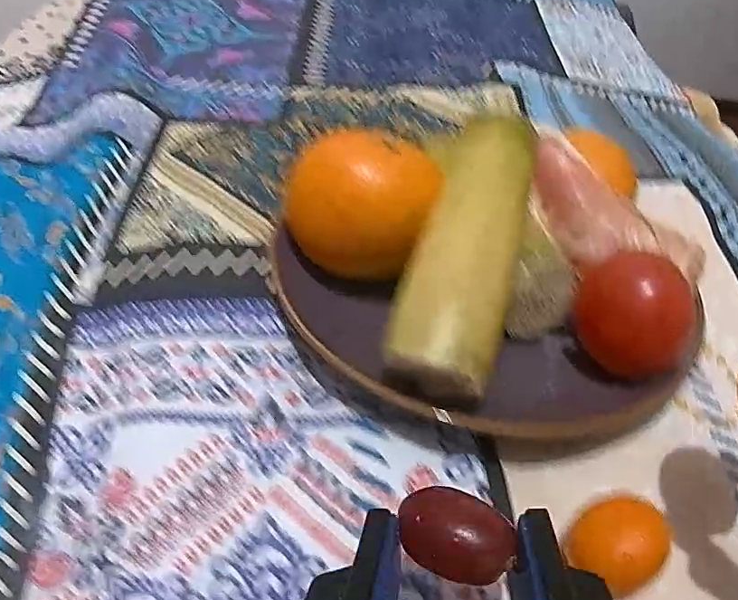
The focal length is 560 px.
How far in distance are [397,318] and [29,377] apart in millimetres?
150

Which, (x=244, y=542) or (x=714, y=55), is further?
(x=714, y=55)

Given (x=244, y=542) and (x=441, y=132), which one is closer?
(x=244, y=542)

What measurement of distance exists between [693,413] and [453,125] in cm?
23.4

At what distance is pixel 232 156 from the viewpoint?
1.014ft

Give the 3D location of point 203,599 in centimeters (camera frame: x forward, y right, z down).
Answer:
(14.9, -5.5, 8.9)

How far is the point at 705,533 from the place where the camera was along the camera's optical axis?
0.163m

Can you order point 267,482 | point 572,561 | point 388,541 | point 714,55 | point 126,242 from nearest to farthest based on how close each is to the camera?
point 388,541
point 572,561
point 267,482
point 126,242
point 714,55

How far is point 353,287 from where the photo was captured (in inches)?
8.97

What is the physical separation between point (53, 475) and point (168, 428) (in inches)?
1.98

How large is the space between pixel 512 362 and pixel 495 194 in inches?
2.61

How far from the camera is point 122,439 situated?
184mm

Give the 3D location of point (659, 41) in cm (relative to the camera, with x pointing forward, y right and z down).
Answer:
(149.6, 88.7, -88.5)

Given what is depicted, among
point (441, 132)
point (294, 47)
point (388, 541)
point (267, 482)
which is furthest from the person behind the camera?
point (294, 47)

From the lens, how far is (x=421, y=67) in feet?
1.306

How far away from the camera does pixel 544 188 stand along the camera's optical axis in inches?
9.03

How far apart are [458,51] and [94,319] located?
33.7 cm

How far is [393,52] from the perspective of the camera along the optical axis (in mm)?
414

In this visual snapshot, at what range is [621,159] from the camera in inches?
9.77

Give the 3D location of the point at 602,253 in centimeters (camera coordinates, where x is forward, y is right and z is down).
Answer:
(22.1, 9.8, -2.2)

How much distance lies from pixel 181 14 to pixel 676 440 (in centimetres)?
46.4

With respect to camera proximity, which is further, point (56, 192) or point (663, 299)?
point (56, 192)

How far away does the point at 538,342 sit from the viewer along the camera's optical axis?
0.218 metres
